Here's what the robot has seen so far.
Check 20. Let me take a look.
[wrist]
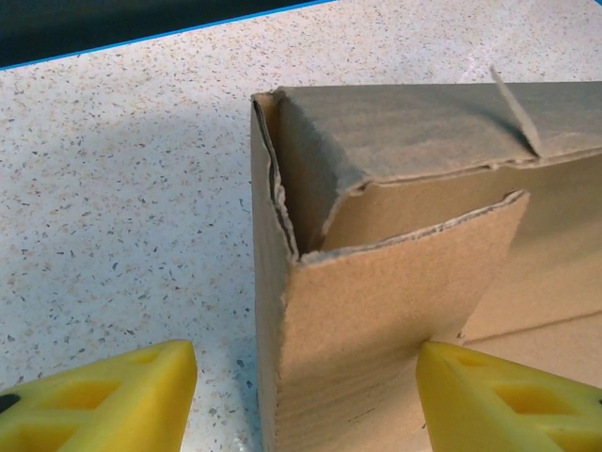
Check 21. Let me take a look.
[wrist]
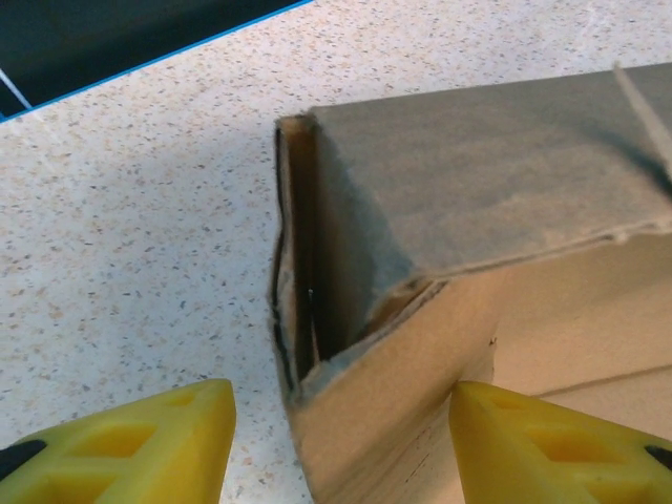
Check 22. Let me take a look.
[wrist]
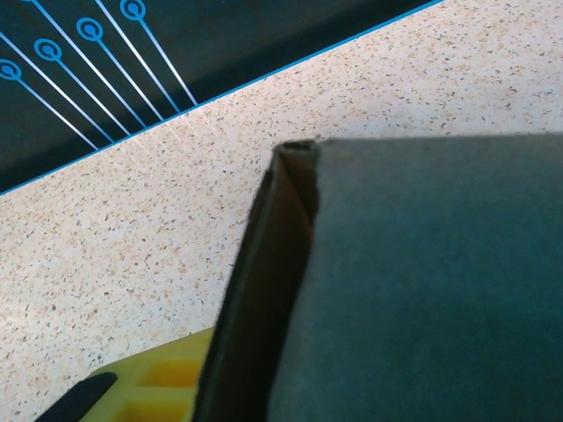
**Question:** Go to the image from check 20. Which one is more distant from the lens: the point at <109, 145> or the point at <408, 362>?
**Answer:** the point at <109, 145>

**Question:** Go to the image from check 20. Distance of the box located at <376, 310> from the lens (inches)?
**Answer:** 2.9 inches

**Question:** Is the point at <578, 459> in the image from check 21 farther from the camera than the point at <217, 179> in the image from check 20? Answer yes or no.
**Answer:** no

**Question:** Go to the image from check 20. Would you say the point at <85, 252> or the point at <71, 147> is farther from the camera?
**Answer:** the point at <71, 147>

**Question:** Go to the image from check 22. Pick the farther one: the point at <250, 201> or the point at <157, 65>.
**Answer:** the point at <157, 65>

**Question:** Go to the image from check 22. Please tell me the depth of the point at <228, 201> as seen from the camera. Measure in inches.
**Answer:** 9.9 inches

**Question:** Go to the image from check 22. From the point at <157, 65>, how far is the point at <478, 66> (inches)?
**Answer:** 9.9 inches

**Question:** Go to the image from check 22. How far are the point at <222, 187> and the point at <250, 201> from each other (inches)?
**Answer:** 1.1 inches

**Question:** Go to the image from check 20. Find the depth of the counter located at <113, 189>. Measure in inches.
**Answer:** 9.2 inches

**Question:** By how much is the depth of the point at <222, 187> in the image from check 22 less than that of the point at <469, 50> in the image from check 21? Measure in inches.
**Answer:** 2.1 inches

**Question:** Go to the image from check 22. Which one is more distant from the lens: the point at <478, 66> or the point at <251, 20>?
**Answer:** the point at <251, 20>

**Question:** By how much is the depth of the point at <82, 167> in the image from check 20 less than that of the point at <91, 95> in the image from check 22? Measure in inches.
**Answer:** 2.3 inches

